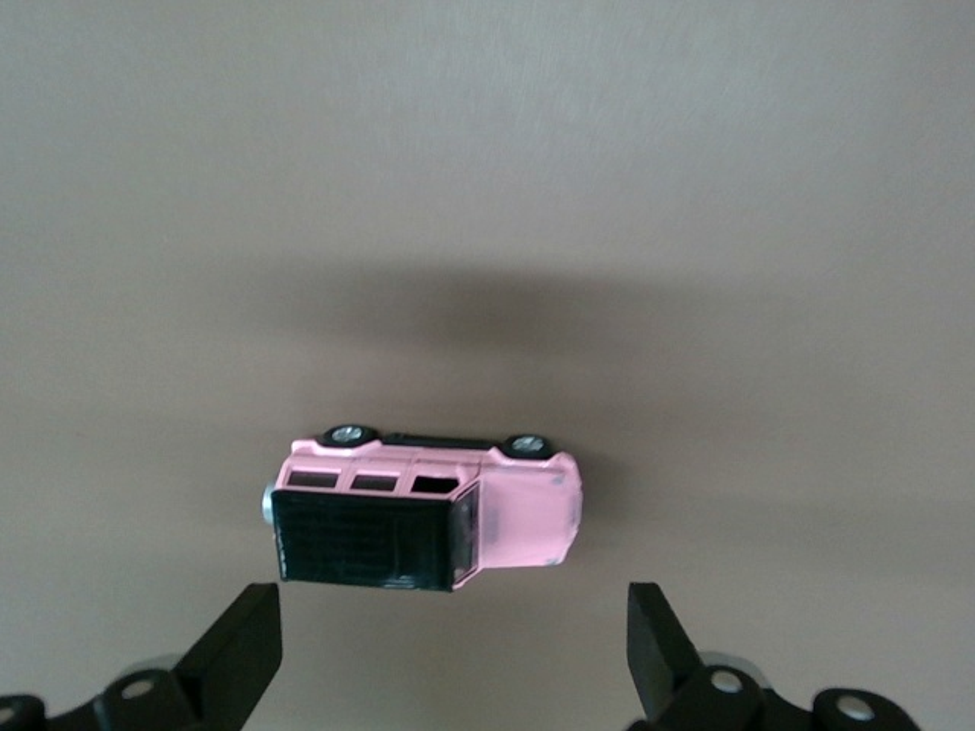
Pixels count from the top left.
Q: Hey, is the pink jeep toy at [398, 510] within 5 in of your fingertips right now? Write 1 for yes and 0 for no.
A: 1
